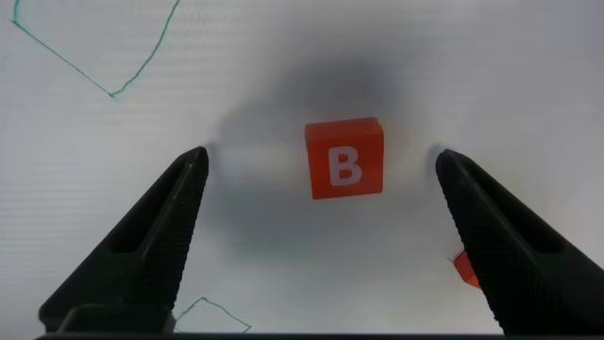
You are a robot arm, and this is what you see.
What does the block at (344, 142) measure across? A rough figure will do. Tell me briefly. -> 3 cm
What's the depth to the block at (344, 142)? A rough figure will do. Tell me briefly. -> It's 12 cm away.
